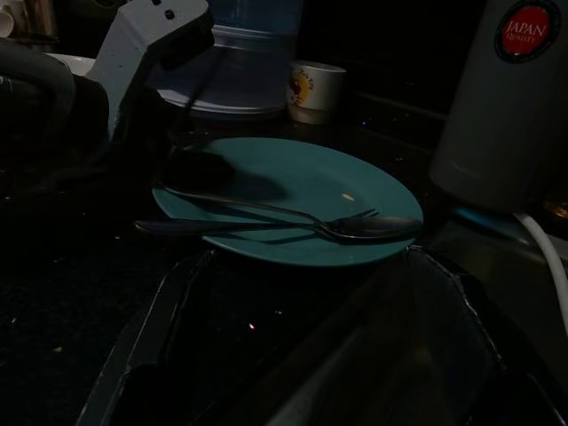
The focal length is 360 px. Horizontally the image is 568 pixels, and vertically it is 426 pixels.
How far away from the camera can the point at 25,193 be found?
0.250 metres

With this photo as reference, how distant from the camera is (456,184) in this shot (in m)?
0.369

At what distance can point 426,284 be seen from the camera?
96mm

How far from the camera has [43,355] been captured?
5.82 inches

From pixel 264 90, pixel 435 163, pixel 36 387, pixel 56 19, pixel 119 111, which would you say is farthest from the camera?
pixel 56 19

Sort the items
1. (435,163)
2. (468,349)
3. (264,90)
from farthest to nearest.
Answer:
(264,90)
(435,163)
(468,349)

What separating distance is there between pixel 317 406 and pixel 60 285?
0.148 metres

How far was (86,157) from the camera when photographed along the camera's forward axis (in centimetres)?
24.7

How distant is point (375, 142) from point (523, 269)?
0.246 meters

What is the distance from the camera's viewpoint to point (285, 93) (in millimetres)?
548

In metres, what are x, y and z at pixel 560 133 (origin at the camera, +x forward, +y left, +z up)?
(0.317, -0.247, 0.064)

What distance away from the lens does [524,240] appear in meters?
0.372

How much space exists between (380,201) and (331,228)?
0.260ft

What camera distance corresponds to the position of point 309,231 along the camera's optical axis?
258 mm

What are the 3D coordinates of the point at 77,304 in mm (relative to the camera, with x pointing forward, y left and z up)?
(174, 100, -48)

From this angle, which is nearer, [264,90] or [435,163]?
[435,163]

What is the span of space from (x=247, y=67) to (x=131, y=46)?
0.276 metres

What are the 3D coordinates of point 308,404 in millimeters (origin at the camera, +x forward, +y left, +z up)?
(187, -13, -105)

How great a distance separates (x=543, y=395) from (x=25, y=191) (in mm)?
298

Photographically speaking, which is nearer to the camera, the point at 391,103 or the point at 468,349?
the point at 468,349

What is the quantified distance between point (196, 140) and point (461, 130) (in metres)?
0.282

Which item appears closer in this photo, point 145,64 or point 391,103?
point 145,64

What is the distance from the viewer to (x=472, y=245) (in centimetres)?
36.9
